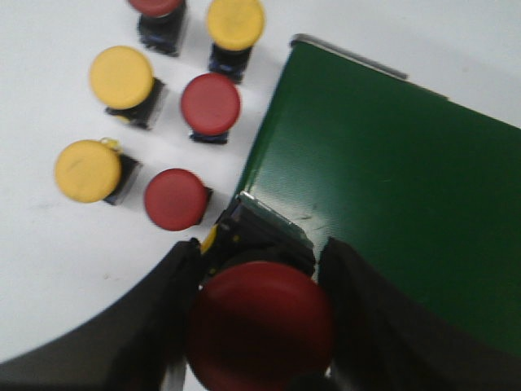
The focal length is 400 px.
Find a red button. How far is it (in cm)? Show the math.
Position in the image: (260, 322)
Endpoints: (190, 326), (331, 326)
Size in the image = 331 − 190 = 141 px
Physical size ≈ 3.5 cm
Depth = focal length × physical size / size in the image = 400 × 3.5 / 141 = 9.9 cm
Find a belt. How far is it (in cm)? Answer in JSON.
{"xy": [391, 204], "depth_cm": 26.2}
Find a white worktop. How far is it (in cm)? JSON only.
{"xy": [49, 261], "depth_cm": 30.7}
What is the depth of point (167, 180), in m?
0.243
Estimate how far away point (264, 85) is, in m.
0.328
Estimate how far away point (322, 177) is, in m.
0.258
